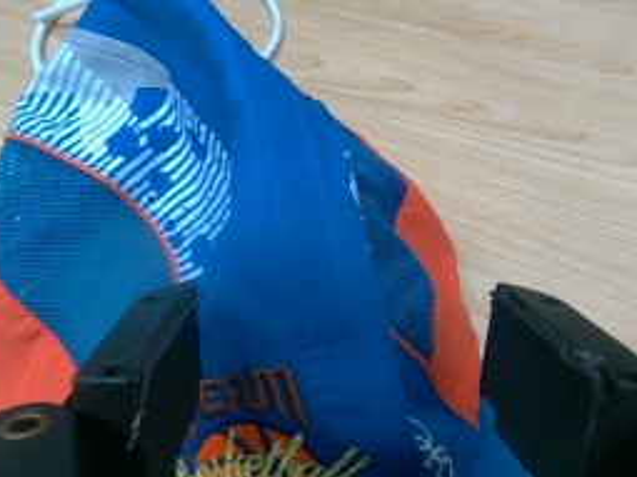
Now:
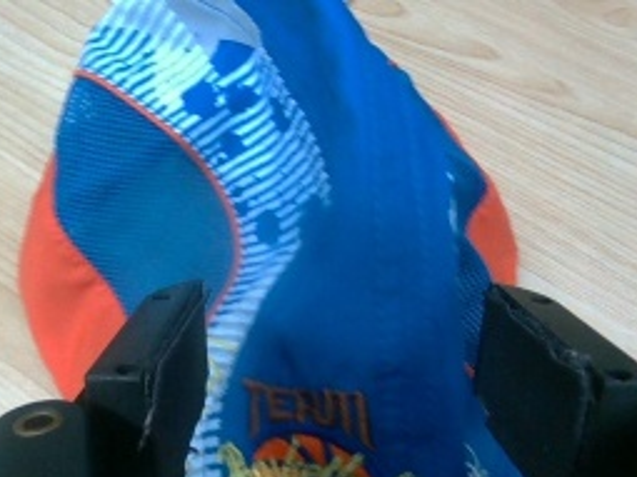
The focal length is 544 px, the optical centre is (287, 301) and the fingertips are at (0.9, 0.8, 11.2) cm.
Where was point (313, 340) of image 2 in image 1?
[237, 326]
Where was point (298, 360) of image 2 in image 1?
[223, 347]
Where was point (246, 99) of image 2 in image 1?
[167, 137]
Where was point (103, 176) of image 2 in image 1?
[39, 226]
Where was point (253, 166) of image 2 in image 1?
[182, 198]
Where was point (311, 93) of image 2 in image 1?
[216, 113]
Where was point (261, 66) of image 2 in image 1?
[175, 104]
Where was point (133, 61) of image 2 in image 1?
[59, 119]
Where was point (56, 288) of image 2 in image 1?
[1, 344]
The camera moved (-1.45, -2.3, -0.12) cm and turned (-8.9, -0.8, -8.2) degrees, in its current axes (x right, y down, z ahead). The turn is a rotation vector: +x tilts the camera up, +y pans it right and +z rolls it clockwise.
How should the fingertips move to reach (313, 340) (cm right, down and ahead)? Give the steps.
Match in image 1: (237, 326)
Lens distortion: small
Without the rotation = (237, 326) rotated by (8.9, 0.8, 8.2) degrees = (247, 235)
Shift in y = 235 − 340 = -105 px
Pixels from centre = 235 − 301 = -66 px
Depth = (focal length × move down − pixels from centre × move ahead) ÷ shift = (544 × (-2.3) − (-66) × (-0.12)) ÷ (-105) = (-1251.2 − 7.92) ÷ (-105) = -1259.12 ÷ (-105) = 12.0 cm
Right of the camera = (x − centre x) × depth ÷ focal length = (313 − 287) × 12.0 ÷ 544 = 0.6 cm
Down from the camera = (y − centre y) × depth ÷ focal length = (340 − 301) × 12.0 ÷ 544 = 0.9 cm
Offset = (right, down, depth) − fingertips = (0.6, 0.9, 12.0) − (0.9, 0.8, 11.2) = (-0.3, 0.1, 0.8) cm
Would closing now pinch that exact spot? maybe
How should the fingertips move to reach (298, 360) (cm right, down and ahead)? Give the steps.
Match in image 1: (223, 347)
Lens distortion: small
Without the rotation = (223, 347) rotated by (8.9, 0.8, 8.2) degrees = (231, 254)
Shift in y = 254 − 360 = -106 px
Pixels from centre = 254 − 301 = -47 px
Depth = (focal length × move down − pixels from centre × move ahead) ÷ shift = (544 × (-2.3) − (-47) × (-0.12)) ÷ (-106) = (-1251.2 − 5.64) ÷ (-106) = -1256.84 ÷ (-106) = 11.9 cm
Right of the camera = (x − centre x) × depth ÷ focal length = (298 − 287) × 11.9 ÷ 544 = 0.2 cm
Down from the camera = (y − centre y) × depth ÷ focal length = (360 − 301) × 11.9 ÷ 544 = 1.3 cm
Offset = (right, down, depth) − fingertips = (0.2, 1.3, 11.9) − (0.9, 0.8, 11.2) = (-0.7, 0.5, 0.7) cm
Would closing now pinch that exact spot? yes
